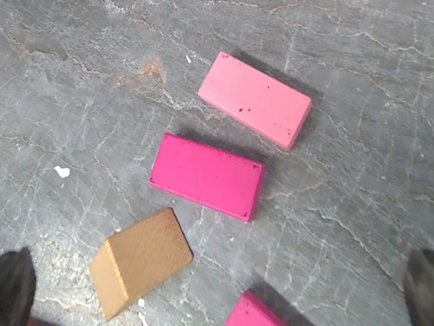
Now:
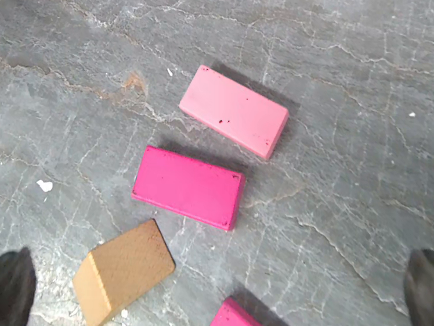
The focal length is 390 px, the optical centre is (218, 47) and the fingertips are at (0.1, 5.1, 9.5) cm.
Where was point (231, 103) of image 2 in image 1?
[252, 91]
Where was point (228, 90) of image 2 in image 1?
[249, 78]
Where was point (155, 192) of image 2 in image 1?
[173, 180]
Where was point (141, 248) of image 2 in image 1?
[159, 237]
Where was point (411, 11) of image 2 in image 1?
out of view
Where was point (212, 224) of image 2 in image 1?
[231, 215]
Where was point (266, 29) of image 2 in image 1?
[288, 15]
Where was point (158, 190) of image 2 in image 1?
[176, 179]
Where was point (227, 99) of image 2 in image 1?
[247, 87]
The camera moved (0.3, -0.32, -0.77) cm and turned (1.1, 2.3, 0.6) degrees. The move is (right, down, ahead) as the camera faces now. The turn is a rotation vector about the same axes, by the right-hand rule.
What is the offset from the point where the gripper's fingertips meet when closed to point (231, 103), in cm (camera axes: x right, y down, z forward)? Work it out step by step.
Match in image 1: (252, 91)
Lens distortion: small
With the camera's turn undone = (252, 91) rotated by (-1.1, -2.3, -0.6) degrees = (237, 98)
Parallax in x = 237 - 231 = 6 px, too small to triangulate
Estimated depth ~ 23.2 cm
Right of the camera ~ 0.7 cm
Down from the camera ~ 3.1 cm
From the fingertips = (right, down, depth) - fingertips = (0.7, 3.1, 23.2) - (0.1, 5.1, 9.5) = (0.6, -2.0, 13.7) cm
If I closed now, would that point be between the fingertips? no
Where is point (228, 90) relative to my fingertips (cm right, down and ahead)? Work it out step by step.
Match in image 1: (249, 78)
Lens distortion: small
With the camera's turn undone = (249, 78) rotated by (-1.1, -2.3, -0.6) degrees = (234, 85)
Parallax in x = 234 - 228 = 6 px, too small to triangulate
Estimated depth ~ 23.5 cm
Right of the camera ~ 0.6 cm
Down from the camera ~ 2.4 cm
From the fingertips = (right, down, depth) - fingertips = (0.6, 2.4, 23.5) - (0.1, 5.1, 9.5) = (0.5, -2.7, 14.0) cm
If I closed now, would that point be between the fingertips? no
